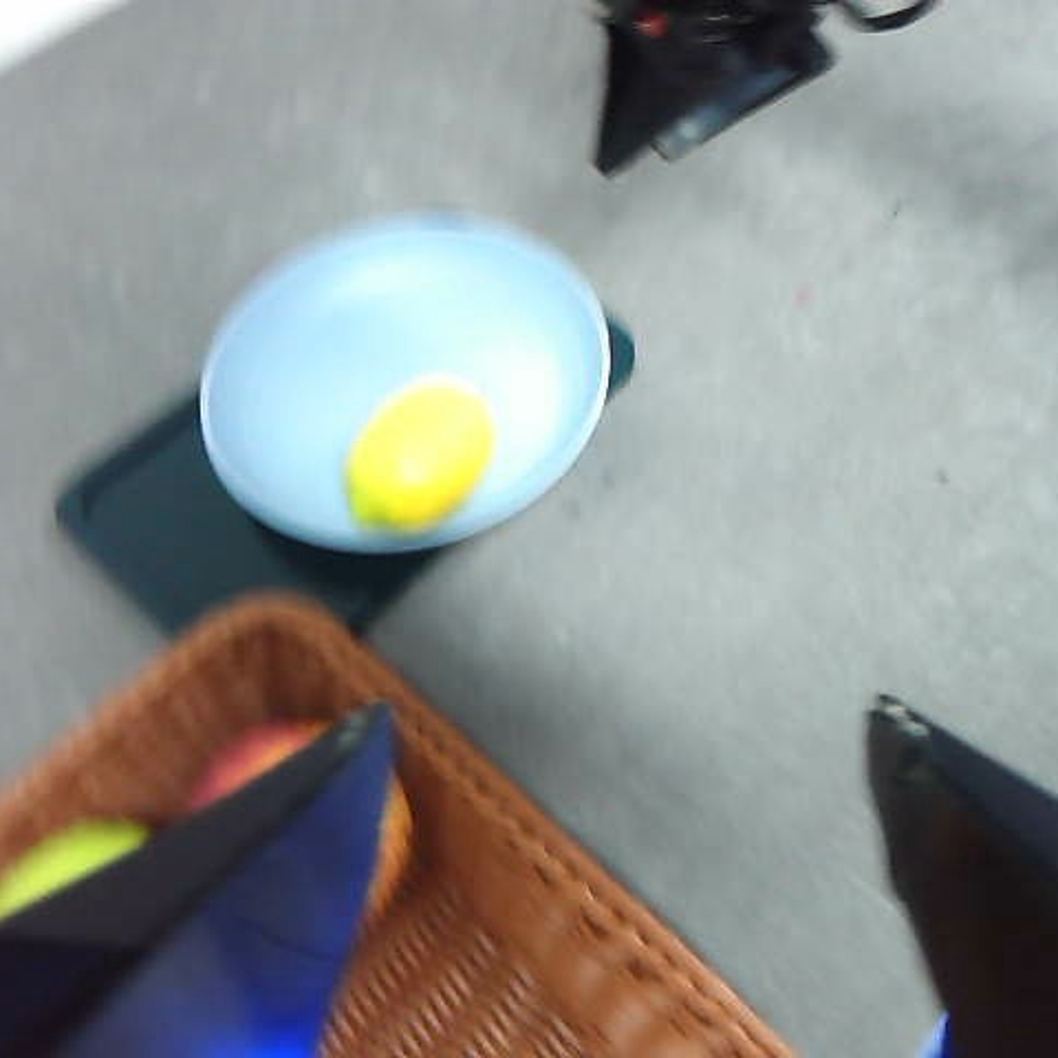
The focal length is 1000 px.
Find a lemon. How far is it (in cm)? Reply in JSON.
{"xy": [419, 455], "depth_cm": 45.6}
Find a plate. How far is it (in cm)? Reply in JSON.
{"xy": [307, 353], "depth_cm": 54.1}
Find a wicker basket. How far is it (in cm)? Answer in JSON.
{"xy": [461, 904], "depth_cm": 38.8}
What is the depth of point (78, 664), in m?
0.455
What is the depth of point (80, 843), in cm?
34.4
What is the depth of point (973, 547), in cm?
47.9
